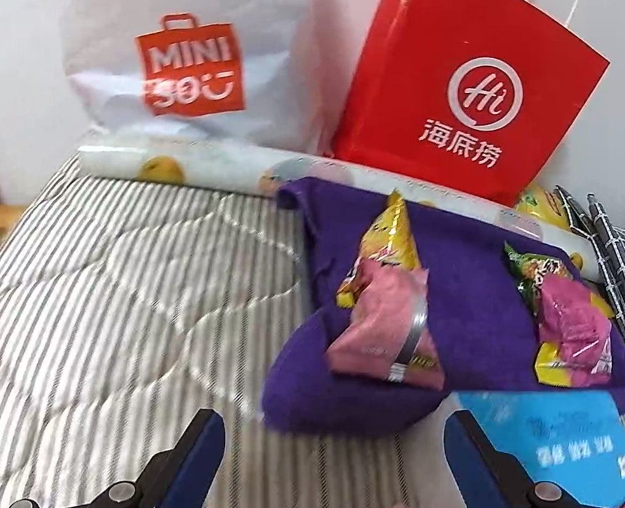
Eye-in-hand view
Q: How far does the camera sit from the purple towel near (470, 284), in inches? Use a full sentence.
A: The purple towel near (470, 284) is at a depth of 12.9 inches.
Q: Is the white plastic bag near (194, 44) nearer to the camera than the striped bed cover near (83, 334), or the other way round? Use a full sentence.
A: Between the white plastic bag near (194, 44) and the striped bed cover near (83, 334), the nearer to the camera turns out to be the striped bed cover.
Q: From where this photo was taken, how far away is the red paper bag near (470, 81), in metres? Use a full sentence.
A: From where the picture was taken, the red paper bag near (470, 81) is about 0.330 metres away.
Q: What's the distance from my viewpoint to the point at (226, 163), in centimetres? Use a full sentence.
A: Along the camera's viewing axis, the point at (226, 163) is 31.5 centimetres out.
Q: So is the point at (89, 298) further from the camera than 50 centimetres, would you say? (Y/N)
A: N
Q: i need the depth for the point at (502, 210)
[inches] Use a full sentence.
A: Seen from the camera, the point at (502, 210) lies at a depth of 15.0 inches.
